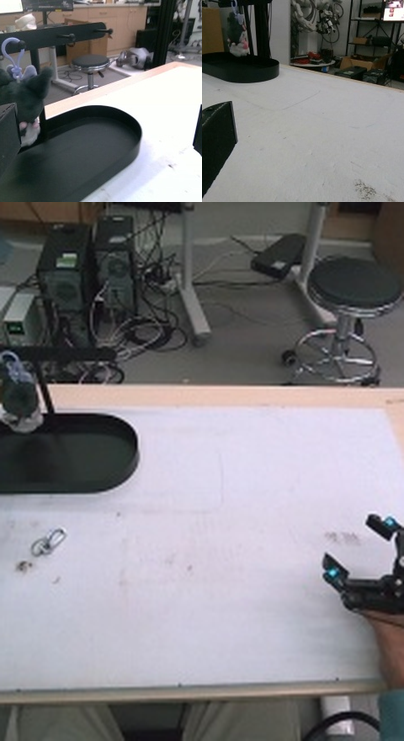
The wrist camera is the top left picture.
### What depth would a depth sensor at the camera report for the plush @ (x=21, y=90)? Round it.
0.24 meters

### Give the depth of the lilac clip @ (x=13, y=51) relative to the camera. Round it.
0.22 meters

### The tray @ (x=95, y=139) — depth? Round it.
0.34 meters

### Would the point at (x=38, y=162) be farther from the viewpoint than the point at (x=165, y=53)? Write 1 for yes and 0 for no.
0

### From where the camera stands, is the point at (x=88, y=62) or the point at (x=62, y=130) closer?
the point at (x=62, y=130)

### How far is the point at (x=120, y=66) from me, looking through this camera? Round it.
2.69 meters

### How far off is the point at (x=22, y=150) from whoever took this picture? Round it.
0.31 meters

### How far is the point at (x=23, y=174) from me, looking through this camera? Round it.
0.26 meters

